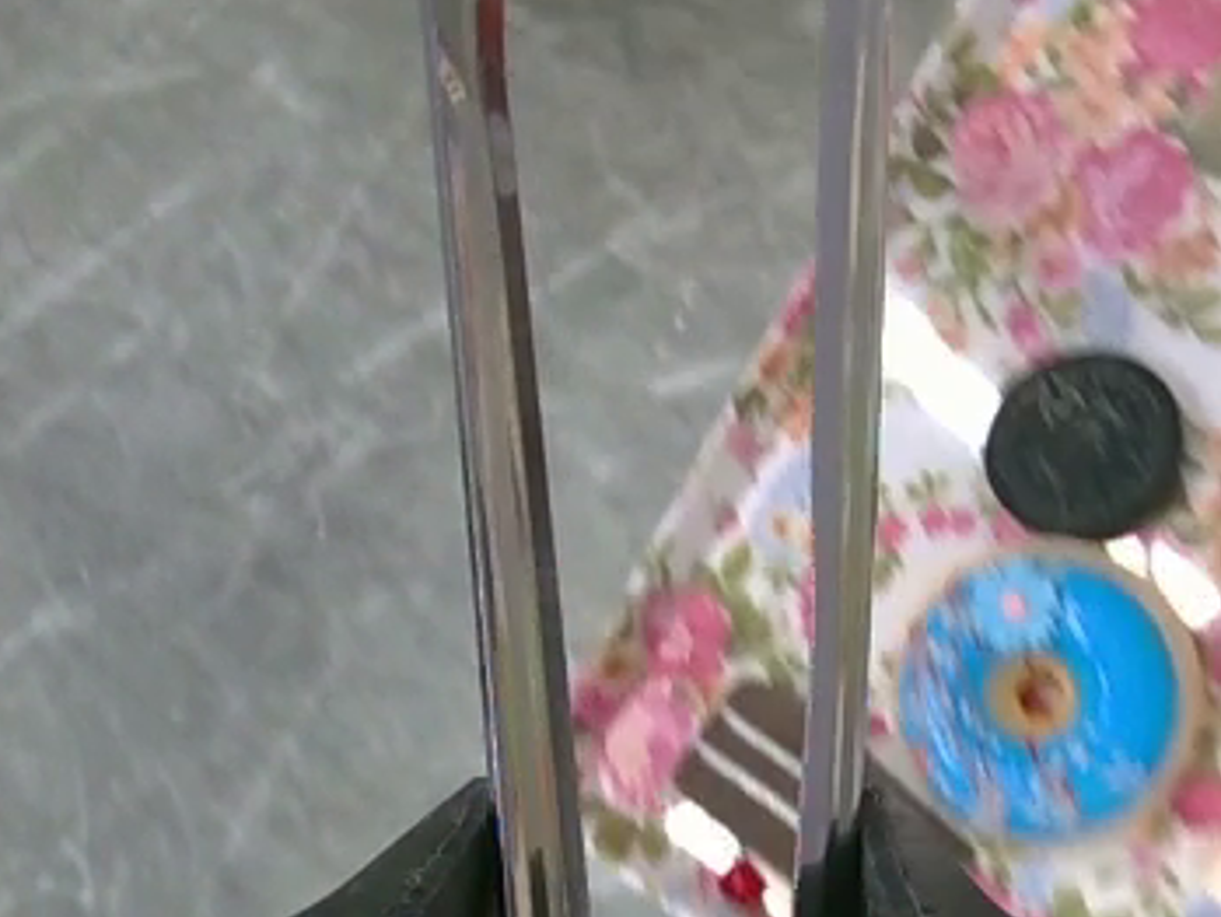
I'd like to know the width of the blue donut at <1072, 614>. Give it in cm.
Something like 6.4 cm.
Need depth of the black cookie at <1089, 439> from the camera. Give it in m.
Roughly 0.320 m from the viewpoint.
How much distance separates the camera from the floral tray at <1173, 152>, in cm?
Approximately 33.0 cm.
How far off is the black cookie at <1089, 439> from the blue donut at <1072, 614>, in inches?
Looks like 1.8 in.
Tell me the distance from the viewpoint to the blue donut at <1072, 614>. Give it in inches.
11.9 in.
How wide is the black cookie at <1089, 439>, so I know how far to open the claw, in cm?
Roughly 4.5 cm.
